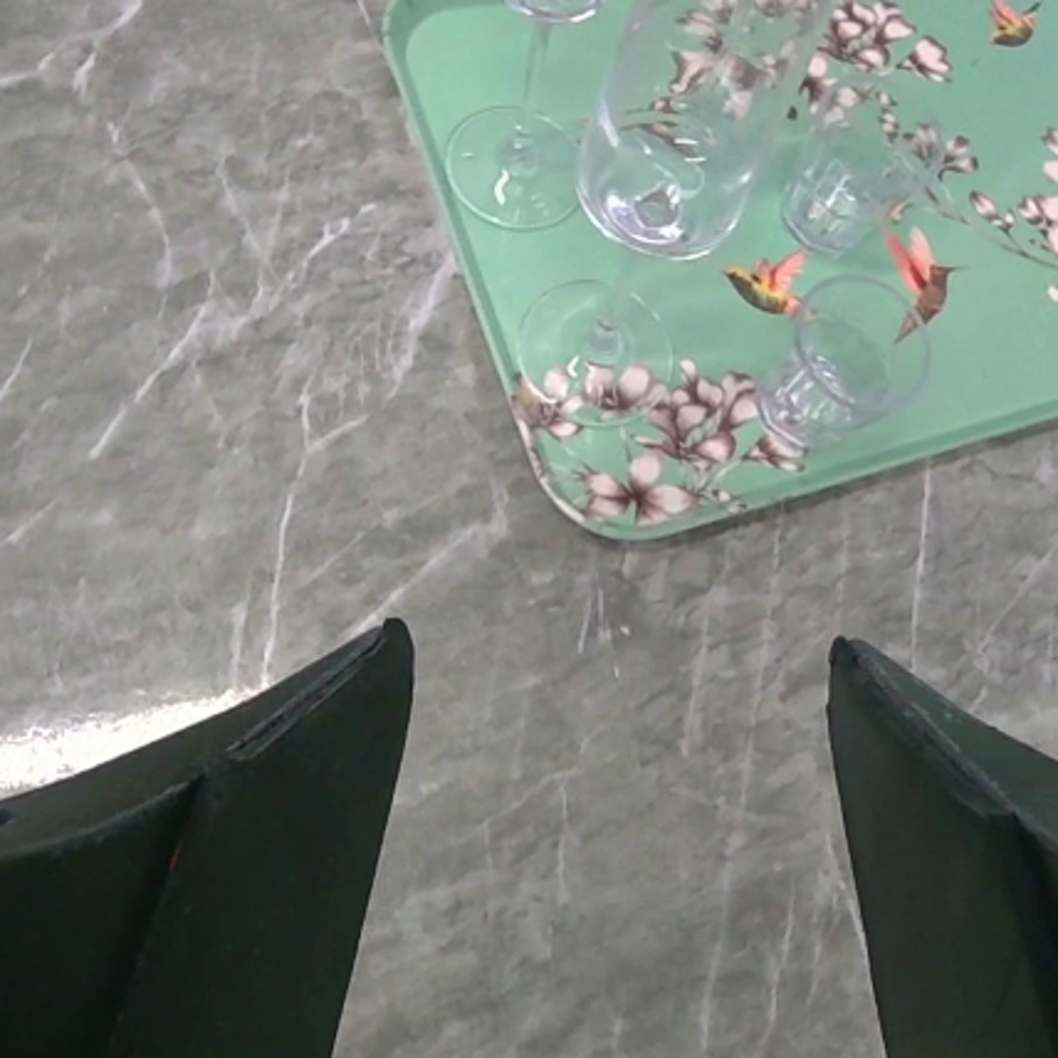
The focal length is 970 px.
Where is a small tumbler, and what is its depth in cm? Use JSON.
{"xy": [849, 374], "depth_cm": 48.7}
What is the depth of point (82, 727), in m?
0.362
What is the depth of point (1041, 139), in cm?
56.8
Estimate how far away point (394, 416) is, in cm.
42.6
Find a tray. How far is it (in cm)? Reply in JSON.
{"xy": [1051, 107], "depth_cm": 57.8}
